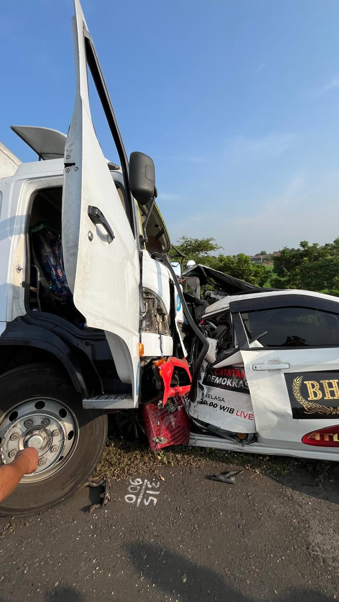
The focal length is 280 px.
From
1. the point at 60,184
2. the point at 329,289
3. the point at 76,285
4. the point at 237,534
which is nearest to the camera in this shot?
the point at 76,285

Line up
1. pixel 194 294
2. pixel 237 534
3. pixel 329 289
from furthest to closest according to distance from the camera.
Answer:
pixel 329 289, pixel 194 294, pixel 237 534

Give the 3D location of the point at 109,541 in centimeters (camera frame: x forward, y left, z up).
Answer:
(185, 39, -158)

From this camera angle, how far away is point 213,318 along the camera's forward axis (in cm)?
300

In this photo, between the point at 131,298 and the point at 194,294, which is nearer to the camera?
the point at 131,298

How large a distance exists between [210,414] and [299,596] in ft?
3.97

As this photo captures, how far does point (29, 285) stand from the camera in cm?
218

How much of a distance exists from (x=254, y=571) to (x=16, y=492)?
64.6 inches

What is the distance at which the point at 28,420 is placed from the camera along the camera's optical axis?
208 cm

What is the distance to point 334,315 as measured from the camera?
236 centimetres

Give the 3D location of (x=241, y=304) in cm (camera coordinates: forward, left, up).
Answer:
(264, -68, -4)

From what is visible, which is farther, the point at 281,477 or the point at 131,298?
the point at 281,477

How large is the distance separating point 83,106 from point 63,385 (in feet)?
5.79

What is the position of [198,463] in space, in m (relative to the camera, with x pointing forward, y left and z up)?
(2.49, -0.26, -1.44)

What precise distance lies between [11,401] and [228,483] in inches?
71.7

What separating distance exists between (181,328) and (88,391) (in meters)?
1.17

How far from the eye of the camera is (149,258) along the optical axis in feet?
8.27

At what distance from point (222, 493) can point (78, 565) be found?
1.10 m

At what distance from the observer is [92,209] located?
4.57ft

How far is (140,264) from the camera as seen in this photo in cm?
227

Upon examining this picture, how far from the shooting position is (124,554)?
5.81ft

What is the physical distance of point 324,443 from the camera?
7.23ft

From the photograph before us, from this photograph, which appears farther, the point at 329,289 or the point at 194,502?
the point at 329,289
